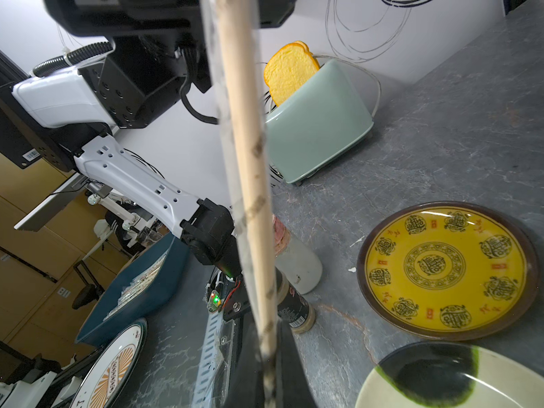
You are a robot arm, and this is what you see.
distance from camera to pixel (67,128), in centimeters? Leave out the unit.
33.1
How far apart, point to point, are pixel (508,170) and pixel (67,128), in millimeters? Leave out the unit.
581
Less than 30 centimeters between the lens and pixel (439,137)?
no
